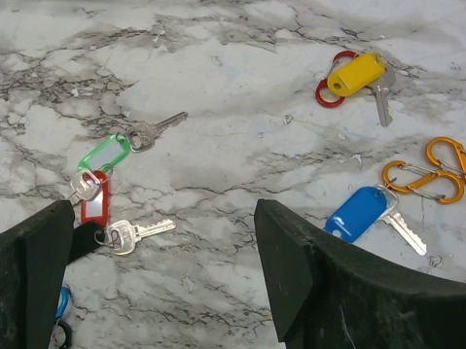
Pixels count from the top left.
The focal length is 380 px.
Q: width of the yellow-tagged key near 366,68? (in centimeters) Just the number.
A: 2.2
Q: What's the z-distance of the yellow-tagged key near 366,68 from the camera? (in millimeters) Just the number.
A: 287
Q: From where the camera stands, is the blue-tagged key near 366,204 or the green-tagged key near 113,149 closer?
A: blue-tagged key
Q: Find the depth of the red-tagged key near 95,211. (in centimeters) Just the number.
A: 29.7
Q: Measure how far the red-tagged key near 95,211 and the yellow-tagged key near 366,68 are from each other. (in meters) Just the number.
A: 0.233
